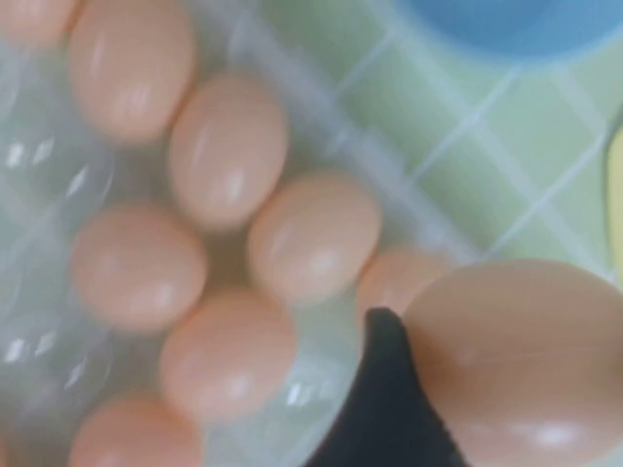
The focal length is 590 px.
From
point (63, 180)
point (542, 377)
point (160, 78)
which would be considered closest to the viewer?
point (542, 377)

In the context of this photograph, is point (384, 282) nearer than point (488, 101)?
Yes

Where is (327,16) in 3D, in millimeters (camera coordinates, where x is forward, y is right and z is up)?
(251, 10, 95)

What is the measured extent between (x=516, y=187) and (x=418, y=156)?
0.047 metres

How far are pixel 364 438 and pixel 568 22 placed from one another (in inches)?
9.22

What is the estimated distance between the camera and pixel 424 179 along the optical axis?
26.0 centimetres

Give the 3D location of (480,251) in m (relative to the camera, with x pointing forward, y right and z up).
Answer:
(0.266, 0.079, -0.005)

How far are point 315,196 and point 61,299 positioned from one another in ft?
0.391

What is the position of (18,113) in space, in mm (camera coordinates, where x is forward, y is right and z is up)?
(242, -117, 52)

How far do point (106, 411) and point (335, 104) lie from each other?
0.156 meters

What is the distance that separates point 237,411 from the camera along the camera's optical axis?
226 millimetres

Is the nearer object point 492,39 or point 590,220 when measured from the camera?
point 492,39

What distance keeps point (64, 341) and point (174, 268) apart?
0.074 metres

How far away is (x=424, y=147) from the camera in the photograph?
0.850 feet

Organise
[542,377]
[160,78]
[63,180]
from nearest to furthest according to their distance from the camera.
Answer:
[542,377]
[160,78]
[63,180]

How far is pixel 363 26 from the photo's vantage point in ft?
0.826

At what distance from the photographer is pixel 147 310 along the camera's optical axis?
217mm

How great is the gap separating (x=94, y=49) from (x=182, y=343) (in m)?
0.111

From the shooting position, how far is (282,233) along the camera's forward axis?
218mm

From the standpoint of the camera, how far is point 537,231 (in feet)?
0.873

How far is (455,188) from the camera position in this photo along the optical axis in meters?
0.262

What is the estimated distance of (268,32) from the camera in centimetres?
25.0

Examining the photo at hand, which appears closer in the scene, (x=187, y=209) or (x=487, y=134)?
(x=187, y=209)
